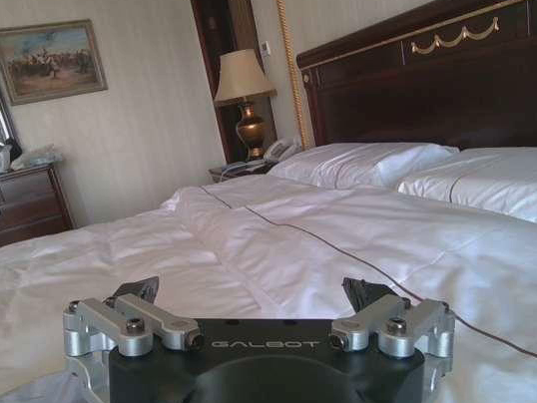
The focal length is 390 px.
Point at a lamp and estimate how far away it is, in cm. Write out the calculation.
Pixel: (245, 83)
Edges: (222, 55), (264, 131)
Apparent span = √((264 - 222)² + (131 - 55)²) = 87 px
Real span ≈ 58.2 cm
Depth = focal length × real span / apparent span = 390 × 58.2 / 87 = 260.9 cm
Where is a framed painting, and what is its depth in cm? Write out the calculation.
Pixel: (48, 62)
Edges: (0, 68), (97, 51)
Apparent span = √((97 - 0)² + (68 - 51)²) = 98 px
Real span ≈ 80.7 cm
Depth = focal length × real span / apparent span = 390 × 80.7 / 98 = 321.2 cm
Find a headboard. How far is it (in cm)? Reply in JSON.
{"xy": [455, 72], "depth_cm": 140.8}
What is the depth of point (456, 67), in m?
1.40
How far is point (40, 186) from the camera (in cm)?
302.7
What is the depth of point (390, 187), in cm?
137.9
